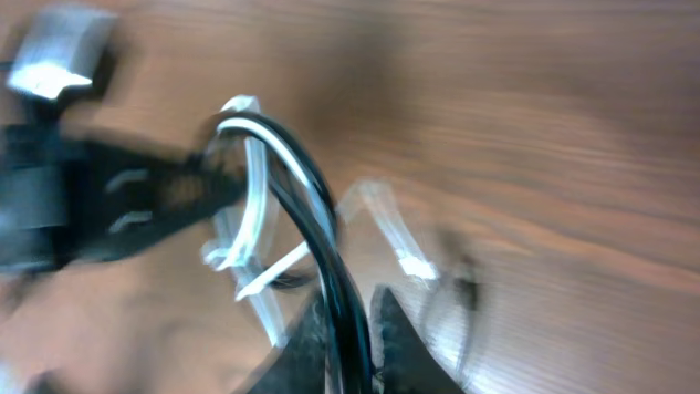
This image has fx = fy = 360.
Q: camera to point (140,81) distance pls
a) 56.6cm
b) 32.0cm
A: a) 56.6cm
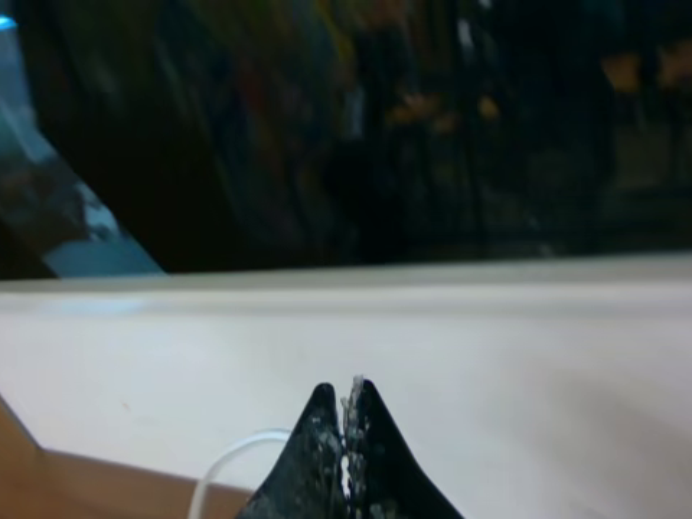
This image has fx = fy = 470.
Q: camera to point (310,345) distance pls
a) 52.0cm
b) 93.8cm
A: a) 52.0cm
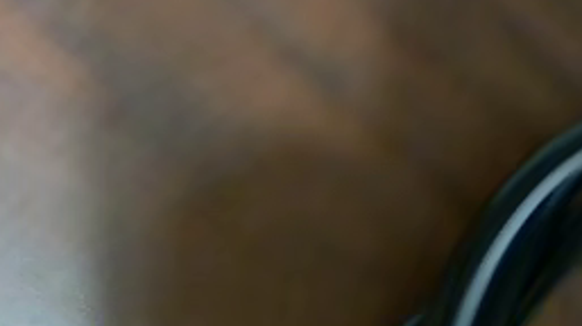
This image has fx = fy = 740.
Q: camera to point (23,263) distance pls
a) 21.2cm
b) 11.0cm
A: b) 11.0cm
